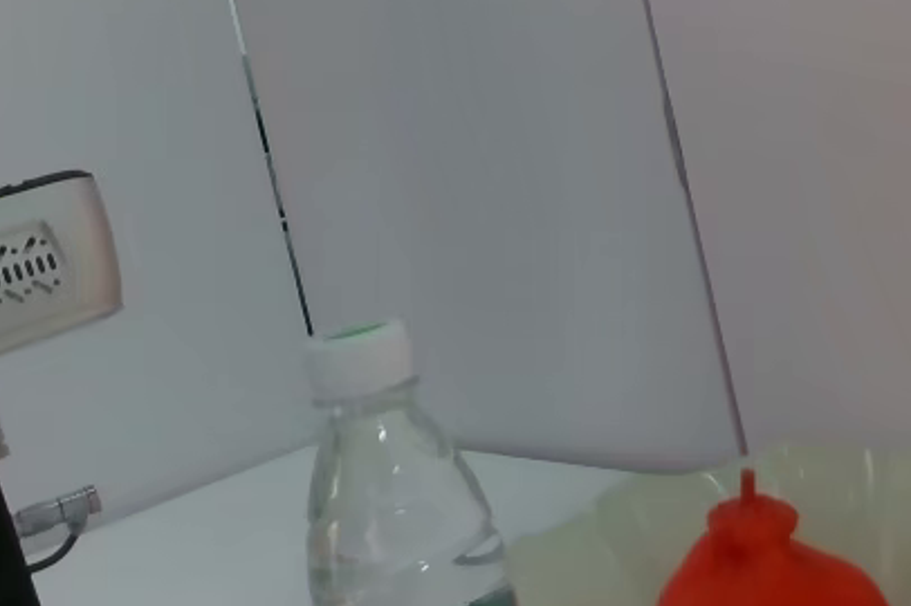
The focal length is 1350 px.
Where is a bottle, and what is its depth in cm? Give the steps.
Location: (416, 566)
Edge pixels: (307, 563), (493, 520)
Size in pixels = sqrt((493 - 307)**2 + (563 - 520)**2) = 191 px
Actual size ~ 5.7 cm
Distance from the camera = focal length * actual size / size in pixels = 1350 * 5.7 / 191 = 40.3 cm
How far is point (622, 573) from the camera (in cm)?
55.6
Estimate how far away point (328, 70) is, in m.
0.95
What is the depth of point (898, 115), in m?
0.61
